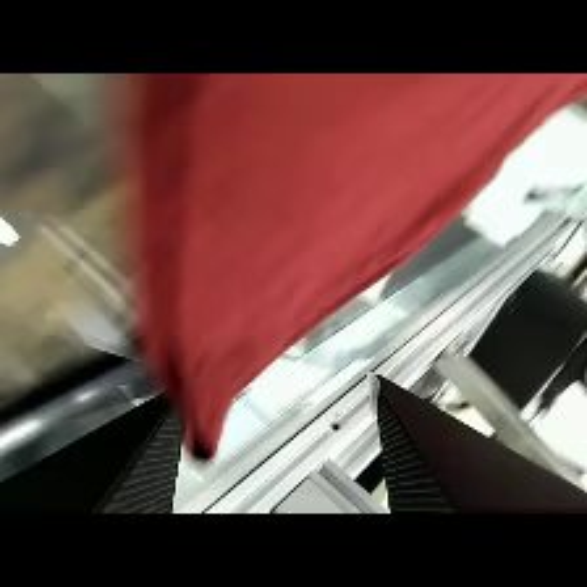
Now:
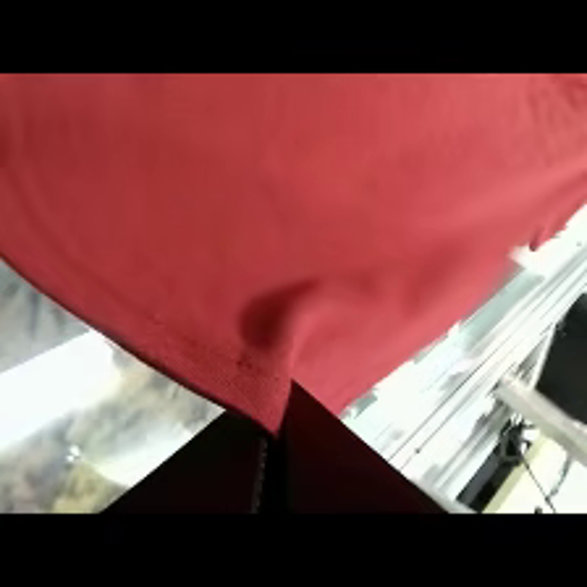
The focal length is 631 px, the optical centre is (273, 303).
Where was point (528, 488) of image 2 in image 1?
hidden
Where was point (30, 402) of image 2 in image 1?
out of view
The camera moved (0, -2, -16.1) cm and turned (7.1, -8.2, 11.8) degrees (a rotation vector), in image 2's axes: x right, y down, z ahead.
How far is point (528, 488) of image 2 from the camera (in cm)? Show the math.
Same point in image 1: hidden, so can't triangulate
Depth: about 88.6 cm
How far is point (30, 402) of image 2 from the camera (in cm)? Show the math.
Same point in image 1: out of view, so can't triangulate
Depth: about 19.3 cm
